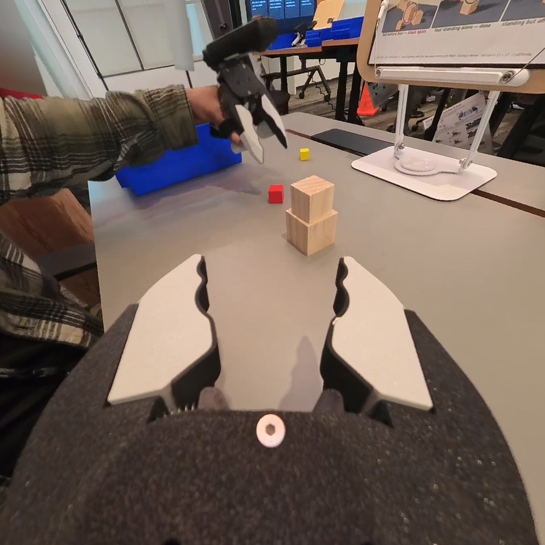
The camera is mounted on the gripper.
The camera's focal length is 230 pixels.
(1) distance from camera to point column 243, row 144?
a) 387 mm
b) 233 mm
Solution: a)
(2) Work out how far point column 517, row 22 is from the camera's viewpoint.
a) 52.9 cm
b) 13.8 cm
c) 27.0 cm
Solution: c)
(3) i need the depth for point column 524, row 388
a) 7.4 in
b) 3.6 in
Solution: a)
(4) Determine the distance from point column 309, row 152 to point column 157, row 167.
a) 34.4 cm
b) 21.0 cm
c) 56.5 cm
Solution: a)
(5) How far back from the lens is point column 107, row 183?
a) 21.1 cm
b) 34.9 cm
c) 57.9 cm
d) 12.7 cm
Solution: c)
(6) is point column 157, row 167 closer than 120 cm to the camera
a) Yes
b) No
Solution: a)
